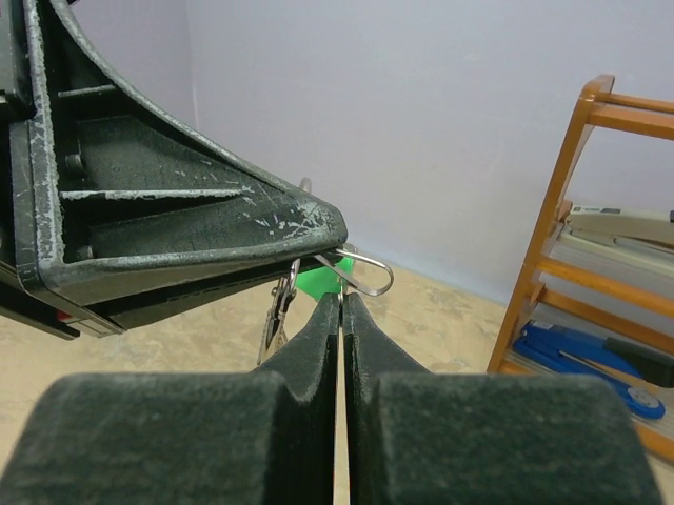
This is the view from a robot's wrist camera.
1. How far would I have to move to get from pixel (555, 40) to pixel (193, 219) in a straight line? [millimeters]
Looks like 489 mm.
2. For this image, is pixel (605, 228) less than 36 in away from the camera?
Yes.
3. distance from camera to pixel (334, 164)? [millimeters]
670 mm from the camera.
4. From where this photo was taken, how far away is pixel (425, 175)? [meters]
Looks like 0.598 m.
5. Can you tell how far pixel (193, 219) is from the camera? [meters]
I'd estimate 0.121 m.
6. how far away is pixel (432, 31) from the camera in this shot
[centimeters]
Looks like 51.3 cm.
